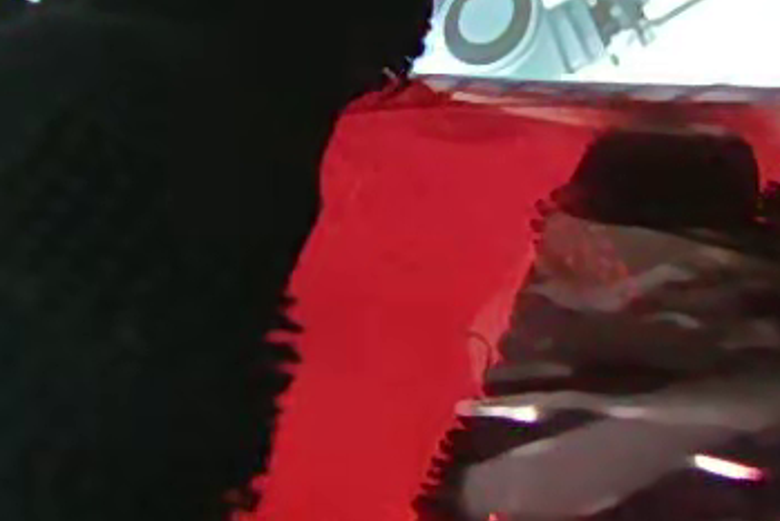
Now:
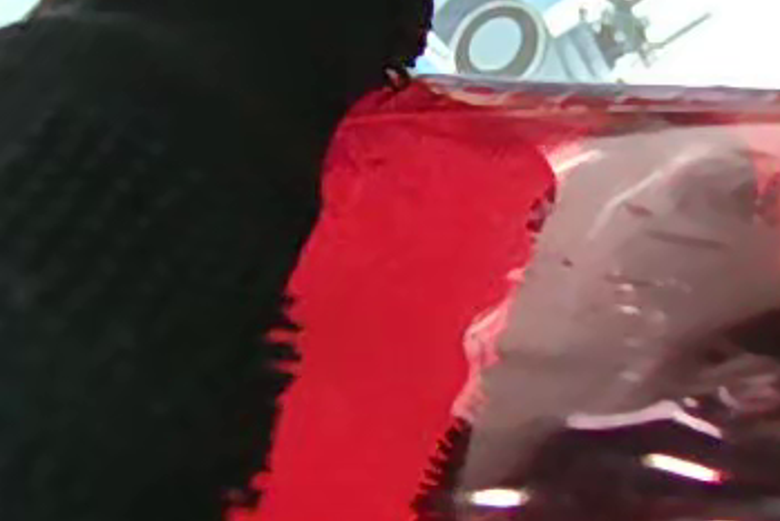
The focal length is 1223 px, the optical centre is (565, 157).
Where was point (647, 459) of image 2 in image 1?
moved
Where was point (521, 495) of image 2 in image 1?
moved
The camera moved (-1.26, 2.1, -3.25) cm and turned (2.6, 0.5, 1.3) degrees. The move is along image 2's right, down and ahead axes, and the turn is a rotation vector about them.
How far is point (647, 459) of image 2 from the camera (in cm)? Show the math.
Match in image 1: it moved, so can't triangulate
Estimated depth ≈ 7.8 cm
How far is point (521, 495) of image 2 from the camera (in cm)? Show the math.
Match in image 1: it moved, so can't triangulate
Estimated depth ≈ 8.0 cm
